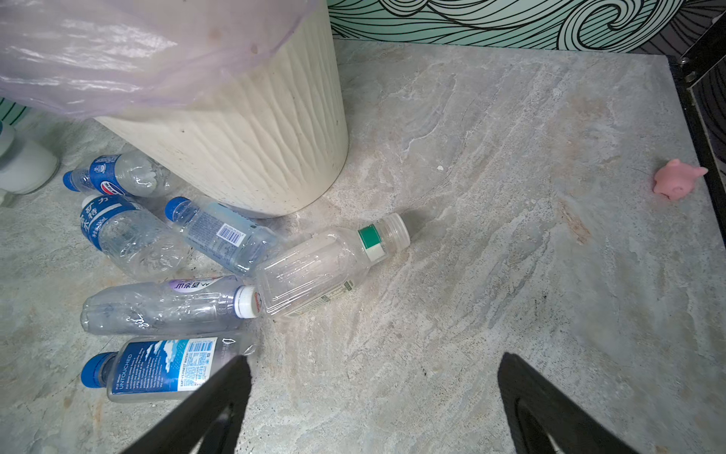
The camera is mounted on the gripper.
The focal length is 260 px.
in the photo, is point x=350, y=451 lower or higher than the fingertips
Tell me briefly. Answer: Point x=350, y=451 is lower in the photo.
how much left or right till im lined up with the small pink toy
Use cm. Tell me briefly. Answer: My estimate is 35cm right.
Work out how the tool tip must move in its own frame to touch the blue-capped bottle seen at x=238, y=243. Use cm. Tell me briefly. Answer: Shift 14cm left, 5cm down and 18cm forward.
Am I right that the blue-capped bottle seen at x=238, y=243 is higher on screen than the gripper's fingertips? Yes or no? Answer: Yes.
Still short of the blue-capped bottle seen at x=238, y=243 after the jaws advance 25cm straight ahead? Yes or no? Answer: No.
